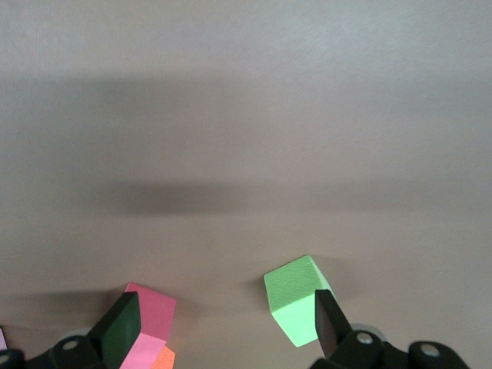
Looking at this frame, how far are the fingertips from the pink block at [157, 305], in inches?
Approximately 8.2 inches
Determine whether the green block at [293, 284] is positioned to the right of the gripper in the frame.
Yes
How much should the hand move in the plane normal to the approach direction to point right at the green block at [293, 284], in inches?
2.4 inches to the right, then 2.4 inches down
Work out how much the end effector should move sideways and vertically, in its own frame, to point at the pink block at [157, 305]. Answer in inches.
3.5 inches to the left, then 3.8 inches down
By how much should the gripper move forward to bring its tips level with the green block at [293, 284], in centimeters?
Approximately 14.3 centimeters
